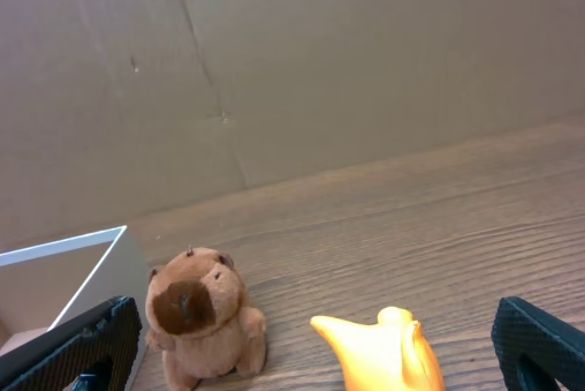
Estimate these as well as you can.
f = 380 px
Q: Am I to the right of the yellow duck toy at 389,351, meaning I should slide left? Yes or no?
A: no
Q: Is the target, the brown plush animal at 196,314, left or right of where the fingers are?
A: The brown plush animal at 196,314? left.
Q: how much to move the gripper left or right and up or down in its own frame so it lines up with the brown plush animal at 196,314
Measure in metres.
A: Go 0.082 m left and 0.123 m down.
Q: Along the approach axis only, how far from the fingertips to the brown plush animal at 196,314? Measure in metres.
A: Around 0.128 m forward.
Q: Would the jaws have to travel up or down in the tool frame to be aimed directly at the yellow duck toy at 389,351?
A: Shift down.
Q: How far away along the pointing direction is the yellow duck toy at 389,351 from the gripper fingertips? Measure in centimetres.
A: Roughly 9.1 cm ahead of the tips.
